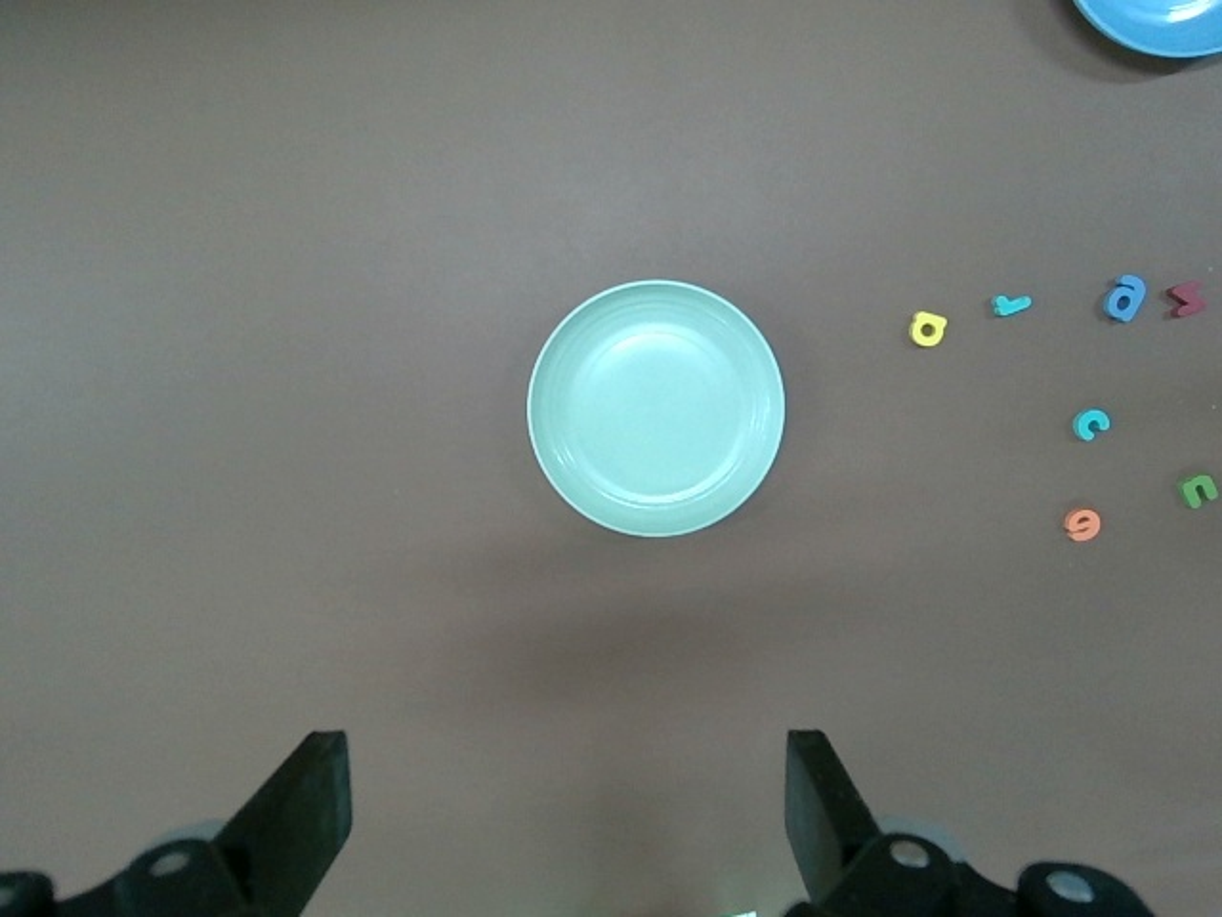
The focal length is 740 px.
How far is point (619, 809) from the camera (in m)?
0.648
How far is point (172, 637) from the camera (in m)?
0.631
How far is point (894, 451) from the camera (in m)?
0.595
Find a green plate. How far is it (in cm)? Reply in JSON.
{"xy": [655, 402], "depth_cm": 58.7}
